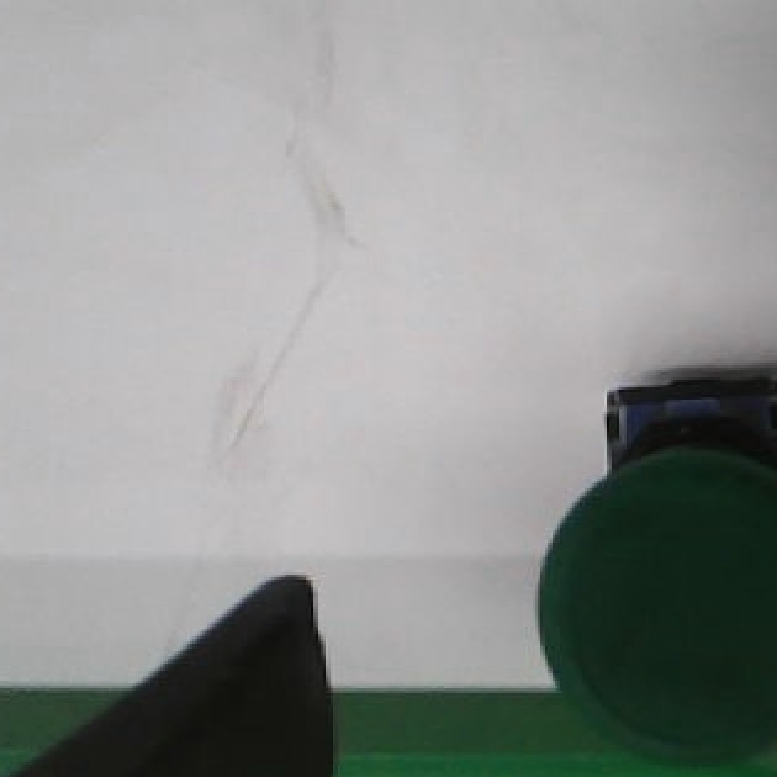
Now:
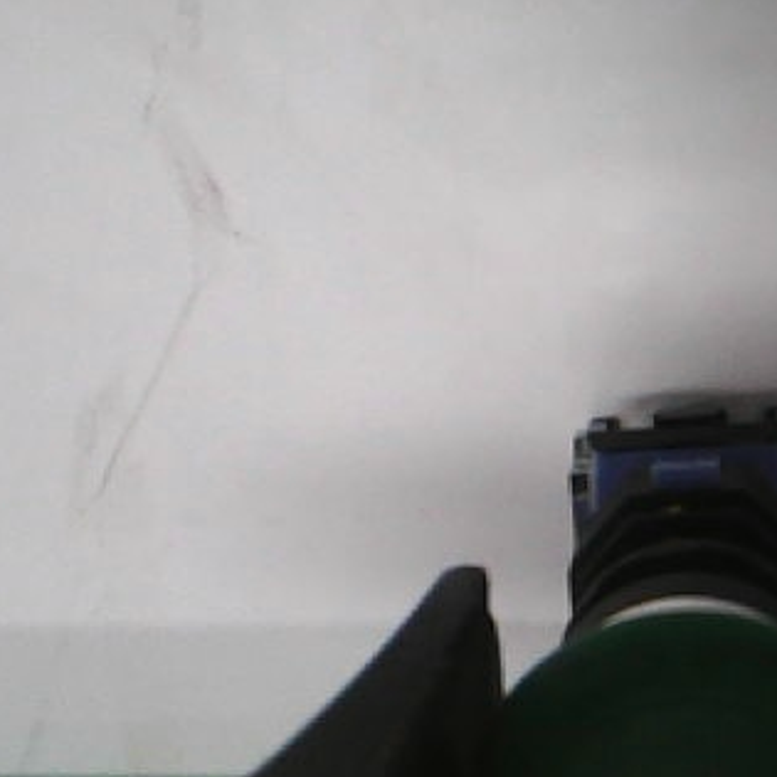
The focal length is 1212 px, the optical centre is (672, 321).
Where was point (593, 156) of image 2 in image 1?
[625, 183]
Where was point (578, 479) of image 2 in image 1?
[611, 421]
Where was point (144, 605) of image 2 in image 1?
[263, 537]
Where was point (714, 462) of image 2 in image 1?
[714, 400]
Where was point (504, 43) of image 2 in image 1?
[560, 98]
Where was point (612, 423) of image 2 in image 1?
[637, 386]
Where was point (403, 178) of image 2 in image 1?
[480, 200]
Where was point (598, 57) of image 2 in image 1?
[630, 109]
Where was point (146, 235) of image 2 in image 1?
[282, 243]
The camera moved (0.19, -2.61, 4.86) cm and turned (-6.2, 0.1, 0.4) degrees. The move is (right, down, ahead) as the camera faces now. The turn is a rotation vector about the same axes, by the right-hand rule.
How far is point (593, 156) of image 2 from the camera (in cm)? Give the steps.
Same point in image 1: (625, 183)
Lens distortion: small
Without the rotation = (625, 183) rotated by (6.2, -0.1, -0.4) degrees = (621, 48)
Shift in y = 48 − 156 = -108 px
Pixels from centre = 48 − 321 = -273 px
Depth = (focal length × move down − pixels from centre × move ahead) / shift = (1212 × (-2.61) − (-273) × 4.86) / (-108) = (-3163.32 − (-1326.78)) / (-108) = -1836.54 / (-108) = 17.0 cm
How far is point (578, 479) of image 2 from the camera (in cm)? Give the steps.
Same point in image 1: (611, 421)
Lens distortion: small
Without the rotation = (611, 421) rotated by (6.2, -0.1, -0.4) degrees = (609, 290)
Shift in y = 290 − 479 = -189 px
Pixels from centre = 290 − 321 = -31 px
Depth = (focal length × move down − pixels from centre × move ahead) / shift = (1212 × (-2.61) − (-31) × 4.86) / (-189) = (-3163.32 − (-150.66)) / (-189) = -3012.66 / (-189) = 15.9 cm
